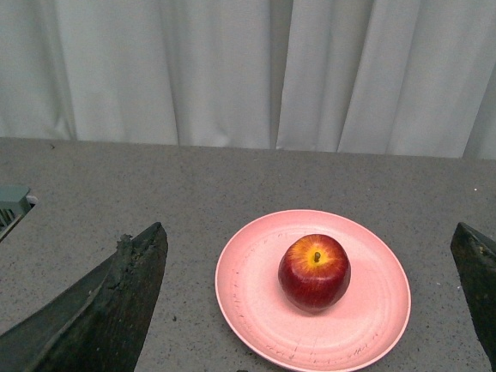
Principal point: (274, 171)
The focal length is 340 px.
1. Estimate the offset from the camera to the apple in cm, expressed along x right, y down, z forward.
4.4, 9.8, 35.9
